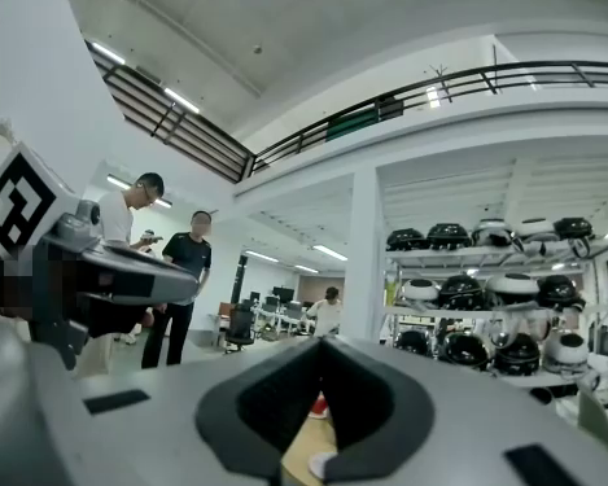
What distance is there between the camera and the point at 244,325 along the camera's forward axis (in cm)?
394.1

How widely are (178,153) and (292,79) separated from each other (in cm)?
295.0

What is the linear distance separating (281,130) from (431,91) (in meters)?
3.759

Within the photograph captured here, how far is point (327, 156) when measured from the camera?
78.44 inches

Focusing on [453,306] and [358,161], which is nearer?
[453,306]

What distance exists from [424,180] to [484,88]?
1.246 m

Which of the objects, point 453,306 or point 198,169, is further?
point 198,169

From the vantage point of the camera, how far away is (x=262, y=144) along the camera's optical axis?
513.5 cm

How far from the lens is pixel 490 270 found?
1.304 meters

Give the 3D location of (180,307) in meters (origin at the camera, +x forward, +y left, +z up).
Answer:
(1.695, 1.179, -0.618)

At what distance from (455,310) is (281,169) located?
2.358 meters

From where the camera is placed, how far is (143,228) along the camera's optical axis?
328.9 centimetres

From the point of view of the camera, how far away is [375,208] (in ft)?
4.926

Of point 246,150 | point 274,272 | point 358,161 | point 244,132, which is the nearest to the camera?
point 358,161

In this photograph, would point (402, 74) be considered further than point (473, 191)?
Yes

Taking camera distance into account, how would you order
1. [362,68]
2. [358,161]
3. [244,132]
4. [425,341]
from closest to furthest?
[425,341] → [358,161] → [362,68] → [244,132]

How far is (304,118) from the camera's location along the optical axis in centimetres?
416.2

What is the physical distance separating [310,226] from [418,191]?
2.278 metres

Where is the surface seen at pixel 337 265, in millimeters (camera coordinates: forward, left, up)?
(6358, -1102, -734)

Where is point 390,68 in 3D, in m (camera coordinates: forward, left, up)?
(2.612, -1.514, 3.207)

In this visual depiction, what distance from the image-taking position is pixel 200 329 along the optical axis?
387.5cm

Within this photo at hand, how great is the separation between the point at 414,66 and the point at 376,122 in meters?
2.070

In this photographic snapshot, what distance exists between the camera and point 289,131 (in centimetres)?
459.7
